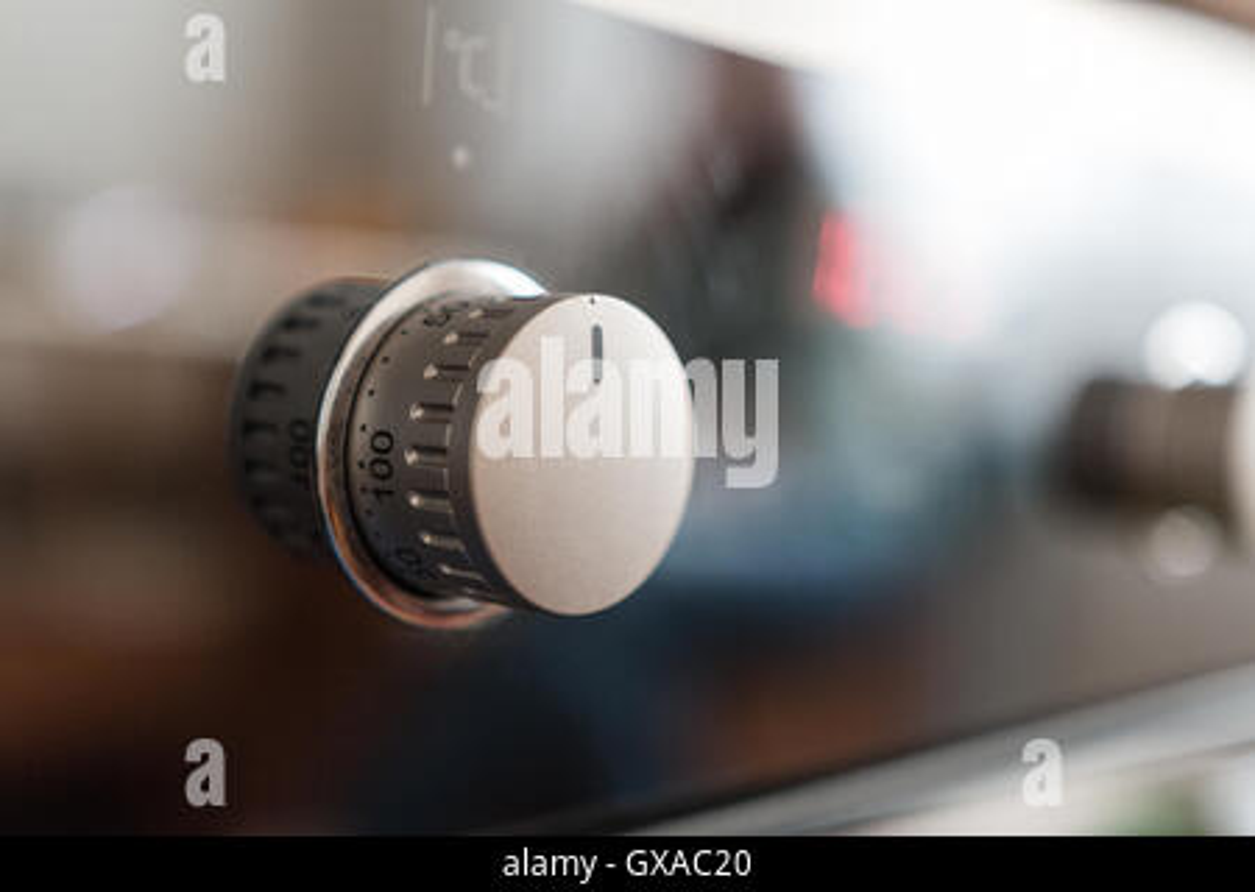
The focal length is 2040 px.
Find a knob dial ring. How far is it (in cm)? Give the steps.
Position in the image: (338, 433)
Edge pixels: (366, 597), (422, 266)
Apparent size = √((422 − 366)² + (597 − 266)²) = 336 px
Real size ≈ 4.6 cm
Distance = focal length × real size / apparent size = 2040 × 4.6 / 336 = 27.9 cm
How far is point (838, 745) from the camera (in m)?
0.347
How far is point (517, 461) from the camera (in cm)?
25.5
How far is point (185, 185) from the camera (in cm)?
27.1
